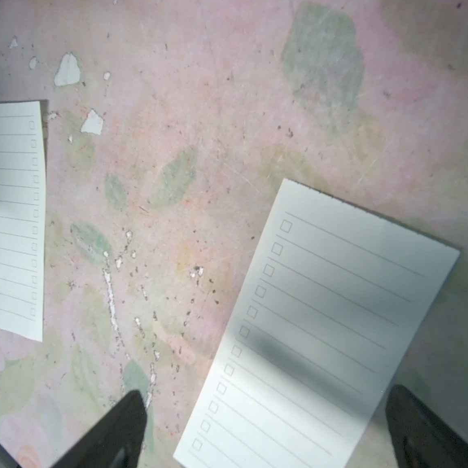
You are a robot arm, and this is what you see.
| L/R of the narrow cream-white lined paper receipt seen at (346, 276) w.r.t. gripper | Right. |
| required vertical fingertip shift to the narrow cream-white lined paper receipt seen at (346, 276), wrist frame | Up by 2.7 centimetres. |
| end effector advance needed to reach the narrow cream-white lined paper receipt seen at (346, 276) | 3.1 centimetres. |
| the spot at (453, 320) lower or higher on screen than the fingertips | Higher. |
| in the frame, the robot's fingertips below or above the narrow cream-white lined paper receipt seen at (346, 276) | Below. |
